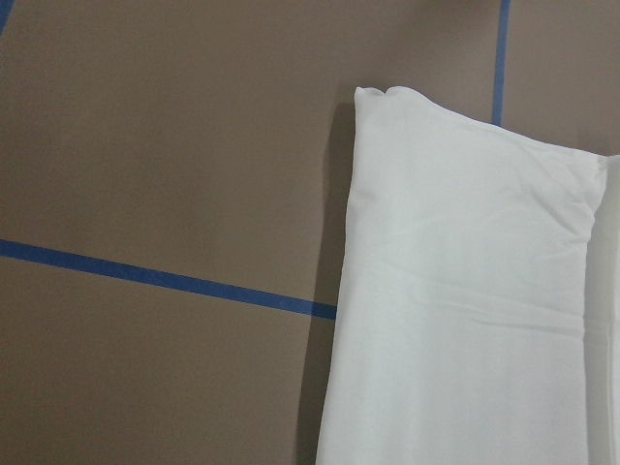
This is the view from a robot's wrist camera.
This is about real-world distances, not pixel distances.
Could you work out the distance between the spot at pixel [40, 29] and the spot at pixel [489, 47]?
0.373 metres
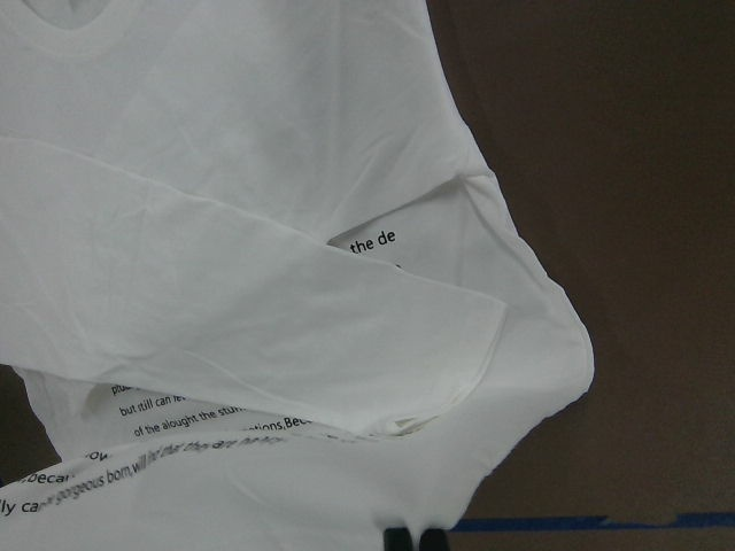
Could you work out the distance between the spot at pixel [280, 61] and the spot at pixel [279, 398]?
0.255 metres
